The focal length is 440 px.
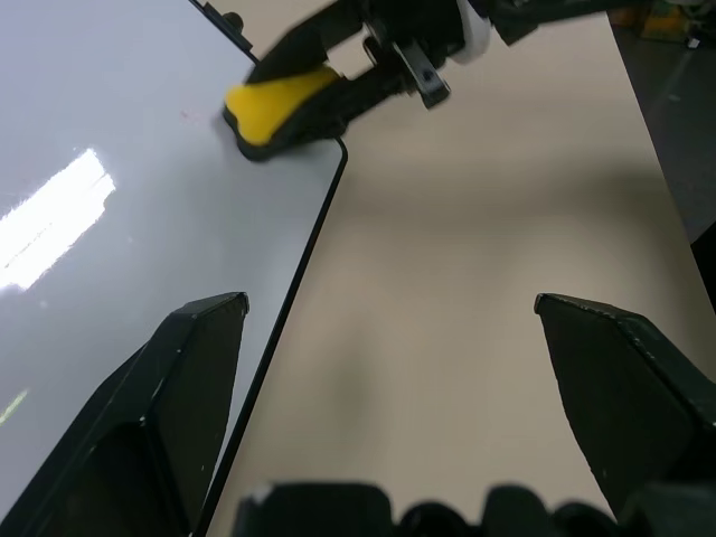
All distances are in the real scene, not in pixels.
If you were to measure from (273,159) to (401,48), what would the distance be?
8.9 centimetres

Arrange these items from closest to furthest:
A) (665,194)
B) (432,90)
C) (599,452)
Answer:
(599,452) → (432,90) → (665,194)

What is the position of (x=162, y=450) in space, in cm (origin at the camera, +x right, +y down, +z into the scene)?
(-2.7, 2.5, 6.1)

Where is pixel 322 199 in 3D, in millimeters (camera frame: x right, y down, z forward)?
(-20, -41, 252)

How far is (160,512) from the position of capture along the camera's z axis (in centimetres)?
6.5

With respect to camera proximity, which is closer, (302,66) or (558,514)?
(558,514)

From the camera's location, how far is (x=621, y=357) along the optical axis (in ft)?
0.236

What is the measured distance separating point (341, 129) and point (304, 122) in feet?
0.073

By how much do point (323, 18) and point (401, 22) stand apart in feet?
0.144

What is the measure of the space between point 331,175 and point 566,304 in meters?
0.192

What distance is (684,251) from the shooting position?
28.2 cm

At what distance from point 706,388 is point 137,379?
8.2 cm

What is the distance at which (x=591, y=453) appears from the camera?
80 mm

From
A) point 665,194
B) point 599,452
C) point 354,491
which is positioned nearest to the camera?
point 354,491

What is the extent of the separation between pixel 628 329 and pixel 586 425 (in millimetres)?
22

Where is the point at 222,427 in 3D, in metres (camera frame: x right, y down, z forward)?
(-0.026, 0.030, 0.084)

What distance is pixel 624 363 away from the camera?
0.071 metres

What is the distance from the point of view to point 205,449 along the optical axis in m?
0.075

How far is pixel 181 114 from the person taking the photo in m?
0.217

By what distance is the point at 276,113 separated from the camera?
8.52 inches

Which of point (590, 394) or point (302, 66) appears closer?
point (590, 394)

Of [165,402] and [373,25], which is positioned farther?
[373,25]

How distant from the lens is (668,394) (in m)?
0.062
